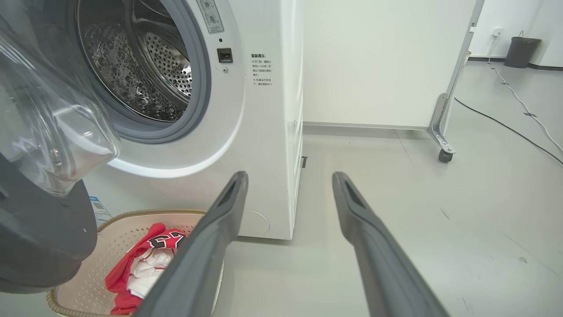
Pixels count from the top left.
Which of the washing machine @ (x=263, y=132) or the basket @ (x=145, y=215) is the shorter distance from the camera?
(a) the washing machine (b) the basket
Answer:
a
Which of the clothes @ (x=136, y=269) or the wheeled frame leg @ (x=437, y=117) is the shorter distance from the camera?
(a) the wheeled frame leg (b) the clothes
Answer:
b
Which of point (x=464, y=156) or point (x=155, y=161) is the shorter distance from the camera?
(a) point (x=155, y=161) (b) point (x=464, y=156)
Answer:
a
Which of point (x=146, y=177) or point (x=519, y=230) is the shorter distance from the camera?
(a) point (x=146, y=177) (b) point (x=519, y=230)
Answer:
a
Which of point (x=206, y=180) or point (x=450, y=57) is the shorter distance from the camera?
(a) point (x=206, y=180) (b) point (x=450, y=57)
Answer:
a
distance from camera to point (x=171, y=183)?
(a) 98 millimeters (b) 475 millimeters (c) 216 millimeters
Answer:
b
